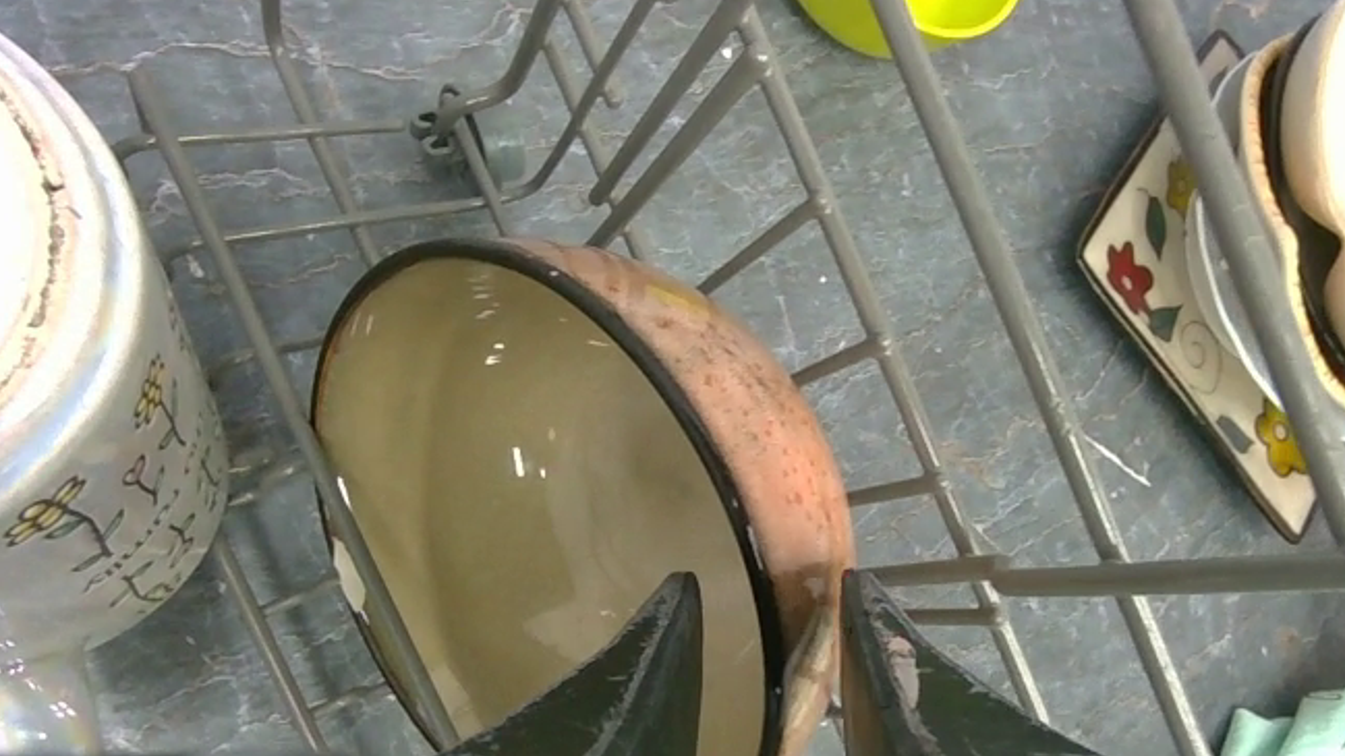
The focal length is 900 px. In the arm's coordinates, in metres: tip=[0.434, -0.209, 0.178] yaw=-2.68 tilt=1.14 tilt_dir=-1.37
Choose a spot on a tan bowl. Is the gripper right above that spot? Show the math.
Tan bowl: pixel (575, 442)
Going straight down, the gripper lands at: (769, 592)
Error right in the image ≈ -0.016 m
Error up in the image ≈ 0.038 m
Image right, in the arm's axes = (cos(yaw), sin(yaw)) = (cos(-2.68), sin(-2.68)) = (-0.895, -0.445)
Image up, in the arm's axes = (-sin(yaw), cos(yaw)) = (0.445, -0.895)
Move = error right · image right + error up · image up = -0.016 · (-0.895, -0.445) + 0.038 · (0.445, -0.895) = (0.031, -0.027) m
Goal = tip + move = (0.434, -0.209) + (0.031, -0.027) = (0.465, -0.236) m
Distance to move = √(0.031² + (-0.027)²) = 0.041 m
Lined up (within 0.02 m)? 0.041 ≥ 0.02, so no
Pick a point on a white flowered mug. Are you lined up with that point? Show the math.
White flowered mug: pixel (54, 431)
Going straight down, the gripper lands at: (769, 592)
Error right in the image ≈ -0.098 m
Error up in the image ≈ 0.018 m
Image right, in the arm's axes = (cos(yaw), sin(yaw)) = (cos(-2.68), sin(-2.68)) = (-0.895, -0.445)
Image up, in the arm's axes = (-sin(yaw), cos(yaw)) = (0.445, -0.895)
Move = error right · image right + error up · image up = -0.098 · (-0.895, -0.445) + 0.018 · (0.445, -0.895) = (0.096, 0.028) m
Goal = tip + move = (0.434, -0.209) + (0.096, 0.028) = (0.530, -0.181) m
Distance to move = √(0.096² + 0.028²) = 0.100 m
Lined up (within 0.02 m)? 0.100 ≥ 0.02, so no
